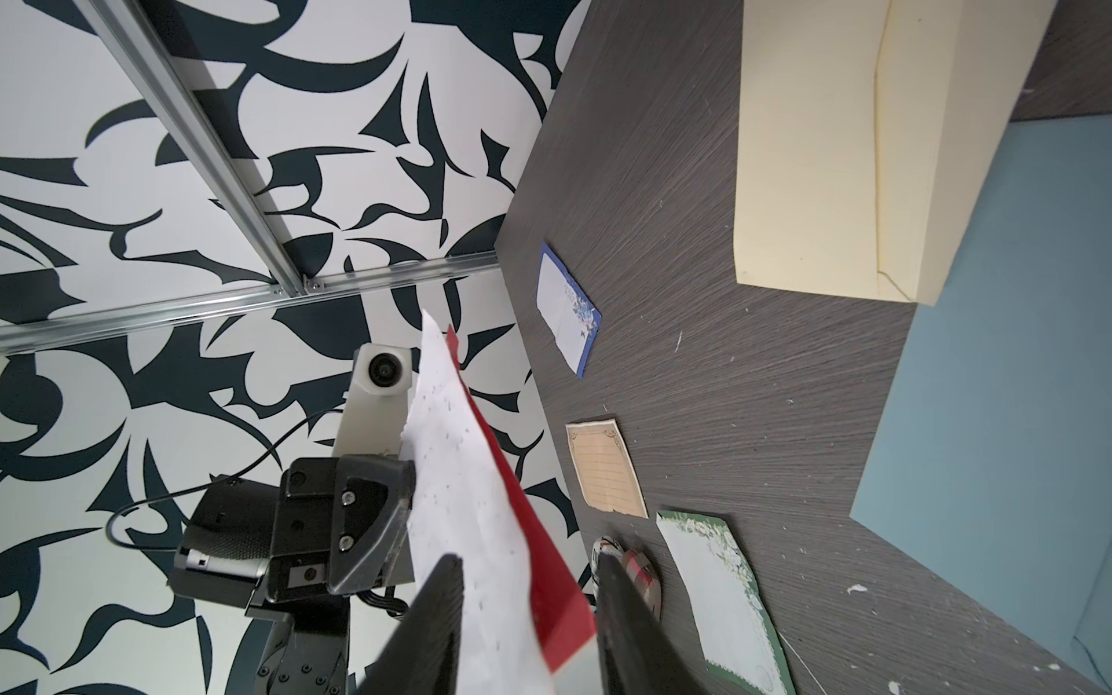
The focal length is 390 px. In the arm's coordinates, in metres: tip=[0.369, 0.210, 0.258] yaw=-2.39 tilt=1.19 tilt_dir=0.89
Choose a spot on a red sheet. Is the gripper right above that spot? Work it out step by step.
Red sheet: at (511, 511)
Spot straight below the gripper: (1049, 356)
Gap right in the image: about -0.020 m
Gap up in the image: about -0.003 m
Image right, in the arm's axes = (cos(yaw), sin(yaw)) = (cos(-2.39), sin(-2.39)) = (-0.731, -0.683)
Image up, in the arm's axes = (-sin(yaw), cos(yaw)) = (0.683, -0.731)
Move = gap right * image right + gap up * image up = -0.020 * (-0.731, -0.683) + (-0.003) * (0.683, -0.731) = (0.013, 0.016) m
Target = tip + move = (0.369, 0.210) + (0.013, 0.016) = (0.382, 0.226) m
Length of the move = sqrt(0.013^2 + 0.016^2) = 0.021 m
Lined up (within 0.02 m)? 0.021 >= 0.02, so no
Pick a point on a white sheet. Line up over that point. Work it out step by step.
White sheet: at (462, 482)
Spot straight below the gripper: (1049, 356)
Gap right in the image: about -0.045 m
Gap up in the image: about -0.016 m
Image right, in the arm's axes = (cos(yaw), sin(yaw)) = (cos(-2.39), sin(-2.39)) = (-0.731, -0.683)
Image up, in the arm's axes = (-sin(yaw), cos(yaw)) = (0.683, -0.731)
Move = gap right * image right + gap up * image up = -0.045 * (-0.731, -0.683) + (-0.016) * (0.683, -0.731) = (0.022, 0.042) m
Target = tip + move = (0.369, 0.210) + (0.022, 0.042) = (0.391, 0.252) m
Length of the move = sqrt(0.022^2 + 0.042^2) = 0.047 m
Lined up already (within 0.02 m)? 0.047 >= 0.02, so no
